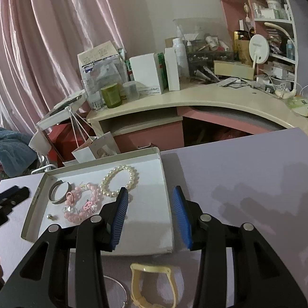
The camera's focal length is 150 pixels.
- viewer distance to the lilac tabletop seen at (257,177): 0.207m.
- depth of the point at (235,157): 0.252m.
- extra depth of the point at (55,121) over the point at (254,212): 0.338m.
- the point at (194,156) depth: 0.277m.
